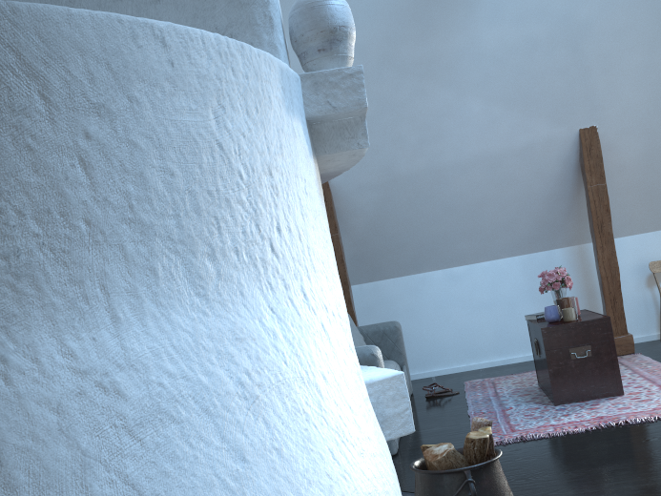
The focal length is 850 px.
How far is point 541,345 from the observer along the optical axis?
5372 mm

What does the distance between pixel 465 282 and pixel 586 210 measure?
123 centimetres

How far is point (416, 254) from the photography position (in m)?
7.59

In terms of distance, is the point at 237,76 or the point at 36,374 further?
the point at 237,76

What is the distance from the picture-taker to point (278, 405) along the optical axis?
5.66 feet

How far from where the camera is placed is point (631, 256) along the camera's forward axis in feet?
24.6

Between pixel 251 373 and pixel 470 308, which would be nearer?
pixel 251 373

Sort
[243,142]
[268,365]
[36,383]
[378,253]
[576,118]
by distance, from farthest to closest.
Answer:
[378,253]
[576,118]
[243,142]
[268,365]
[36,383]

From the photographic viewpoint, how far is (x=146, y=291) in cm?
166

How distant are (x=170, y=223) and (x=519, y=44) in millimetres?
5131

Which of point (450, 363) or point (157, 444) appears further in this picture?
point (450, 363)

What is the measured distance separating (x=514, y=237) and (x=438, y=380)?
1.44m

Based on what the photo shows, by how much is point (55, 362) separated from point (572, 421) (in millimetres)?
3714

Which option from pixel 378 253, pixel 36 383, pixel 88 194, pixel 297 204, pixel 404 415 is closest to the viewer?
pixel 36 383

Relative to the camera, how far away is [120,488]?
1.37 m

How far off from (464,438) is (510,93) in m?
3.02

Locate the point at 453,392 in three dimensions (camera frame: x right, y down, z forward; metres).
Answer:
(0.94, 1.11, 6.43)

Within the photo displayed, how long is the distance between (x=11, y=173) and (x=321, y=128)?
1.22m

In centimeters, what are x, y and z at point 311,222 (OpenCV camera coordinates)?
(-5, -7, 229)

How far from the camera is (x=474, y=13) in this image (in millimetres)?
6196

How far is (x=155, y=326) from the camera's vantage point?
164 cm

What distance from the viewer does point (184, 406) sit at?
1.55 meters

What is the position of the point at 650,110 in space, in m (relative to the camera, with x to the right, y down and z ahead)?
(2.53, -1.09, 6.71)
